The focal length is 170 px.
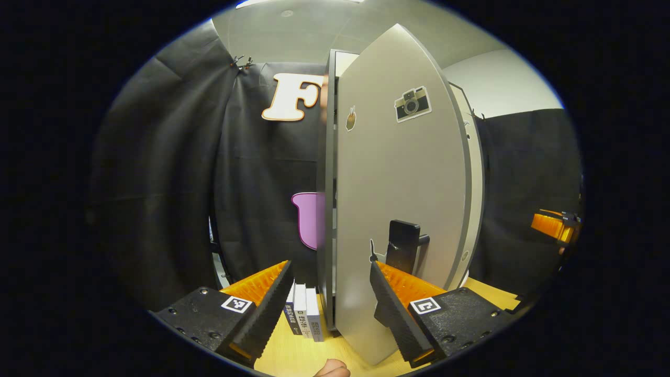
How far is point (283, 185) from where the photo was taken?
62.0 cm

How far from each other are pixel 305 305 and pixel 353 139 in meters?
0.49

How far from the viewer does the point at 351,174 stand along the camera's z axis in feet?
0.86

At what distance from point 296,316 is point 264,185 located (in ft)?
1.74

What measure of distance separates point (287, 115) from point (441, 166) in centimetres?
61.5

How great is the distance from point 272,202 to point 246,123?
1.253 ft

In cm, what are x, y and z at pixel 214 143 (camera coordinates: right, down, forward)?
(-44.2, -19.9, 47.7)

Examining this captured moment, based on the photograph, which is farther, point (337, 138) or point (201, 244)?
point (201, 244)

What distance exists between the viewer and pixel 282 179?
617 millimetres

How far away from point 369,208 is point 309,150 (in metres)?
0.47

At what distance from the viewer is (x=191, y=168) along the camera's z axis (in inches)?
14.85

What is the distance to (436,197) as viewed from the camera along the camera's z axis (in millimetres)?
123

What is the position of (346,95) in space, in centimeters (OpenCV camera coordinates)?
(2.2, -20.8, 27.1)

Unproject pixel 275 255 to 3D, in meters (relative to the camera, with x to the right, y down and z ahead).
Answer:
(-0.250, 0.302, 0.620)

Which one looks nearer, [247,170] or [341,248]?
[341,248]

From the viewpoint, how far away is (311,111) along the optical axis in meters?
0.60

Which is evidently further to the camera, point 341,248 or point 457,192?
point 341,248

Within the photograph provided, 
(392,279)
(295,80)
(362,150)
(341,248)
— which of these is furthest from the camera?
(295,80)

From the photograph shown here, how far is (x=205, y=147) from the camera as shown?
42.9 cm

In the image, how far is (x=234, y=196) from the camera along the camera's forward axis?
55.6cm

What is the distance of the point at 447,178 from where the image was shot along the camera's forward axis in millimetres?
112

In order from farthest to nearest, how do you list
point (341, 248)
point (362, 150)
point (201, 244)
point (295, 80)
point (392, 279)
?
point (295, 80), point (201, 244), point (341, 248), point (362, 150), point (392, 279)

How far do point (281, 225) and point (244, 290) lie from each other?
22.63 inches
